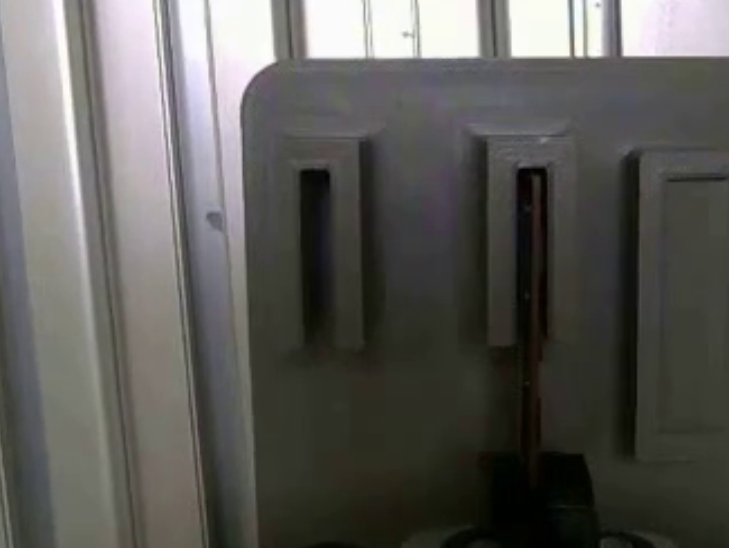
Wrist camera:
depth of pixel (x=436, y=131)
Answer:
16.2 centimetres
Give me the range from the camera to pixel (x=512, y=272).
Answer:
15.6 centimetres
How far away from the viewer does pixel (x=250, y=250) sit?
Answer:
16.3 centimetres
What distance is there between pixel (x=602, y=479) and pixel (x=19, y=373)?
Answer:
11.8 centimetres
Given pixel (x=508, y=113) and pixel (x=19, y=373), return the one closer to the camera.
Answer:
pixel (x=508, y=113)
In this picture, how far from the camera is pixel (x=21, y=501)?
Answer:
19.0 centimetres
